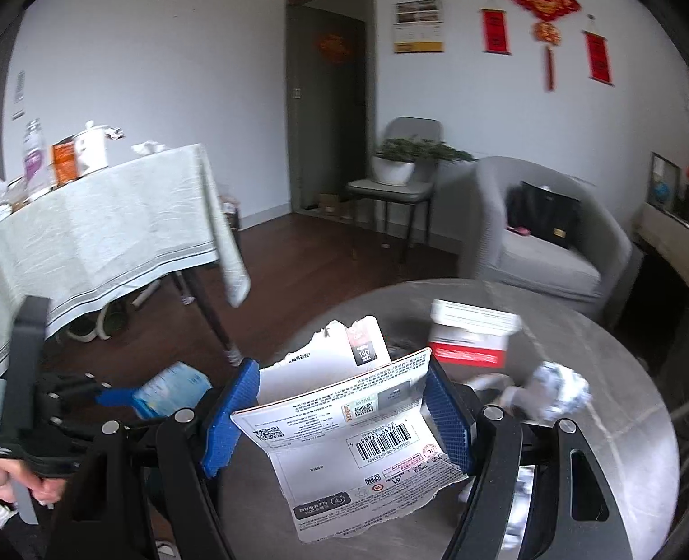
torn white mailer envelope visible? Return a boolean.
true
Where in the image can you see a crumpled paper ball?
x=560, y=388
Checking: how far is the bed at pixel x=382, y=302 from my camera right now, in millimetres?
There isn't a bed in this view.
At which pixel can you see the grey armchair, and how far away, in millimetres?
x=547, y=243, 940 millimetres
